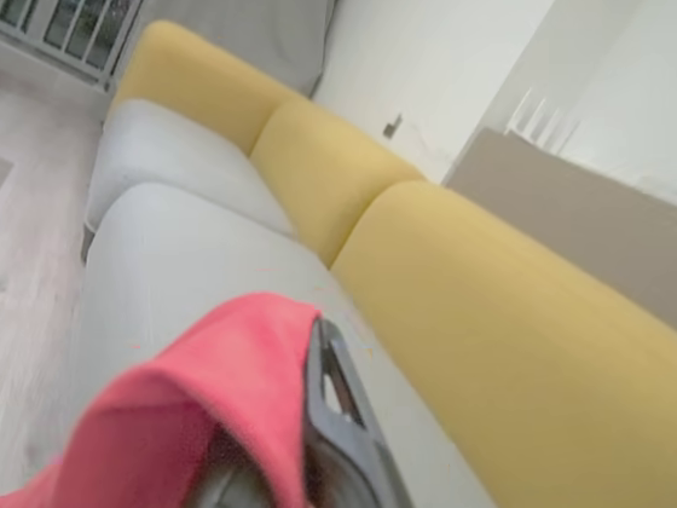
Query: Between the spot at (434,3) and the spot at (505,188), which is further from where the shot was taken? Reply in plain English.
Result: Seen from the camera, of the spot at (505,188) and the spot at (434,3) the further one is the spot at (434,3).
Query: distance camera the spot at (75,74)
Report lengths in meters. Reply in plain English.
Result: The image puts the spot at (75,74) at a depth of 3.49 metres.
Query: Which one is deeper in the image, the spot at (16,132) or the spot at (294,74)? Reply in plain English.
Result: When the spot at (294,74) and the spot at (16,132) are compared by camera distance, the farther is the spot at (294,74).
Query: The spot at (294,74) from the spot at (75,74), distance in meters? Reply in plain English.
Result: As the crow flies, the spot at (294,74) to the spot at (75,74) is 1.32 metres.
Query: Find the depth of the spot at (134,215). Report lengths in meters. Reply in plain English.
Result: From the lens, the spot at (134,215) is about 1.27 metres away.
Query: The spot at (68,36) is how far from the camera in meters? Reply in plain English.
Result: From the lens, the spot at (68,36) is about 3.44 metres away.
